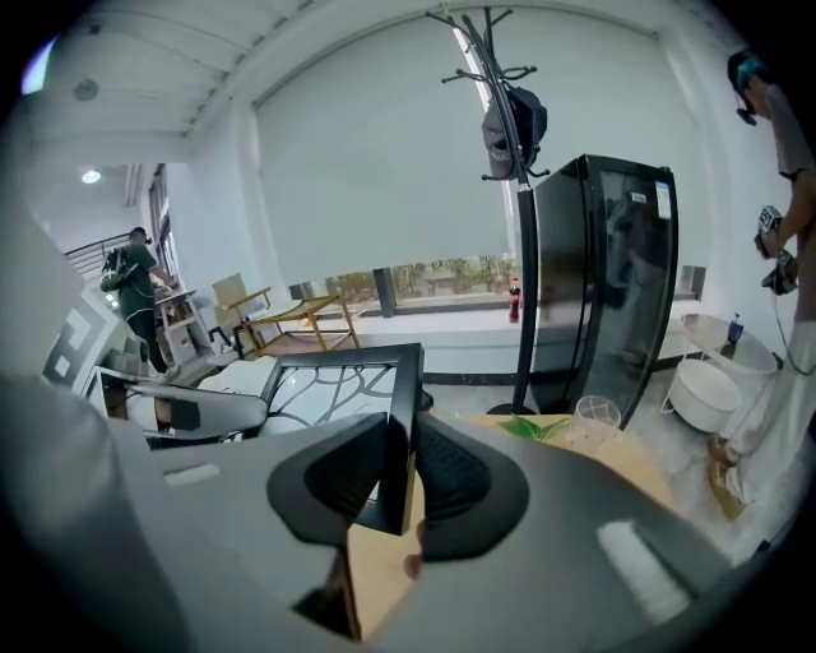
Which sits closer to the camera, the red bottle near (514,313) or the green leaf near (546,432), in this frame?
the green leaf
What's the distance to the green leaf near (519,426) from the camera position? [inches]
13.4 inches
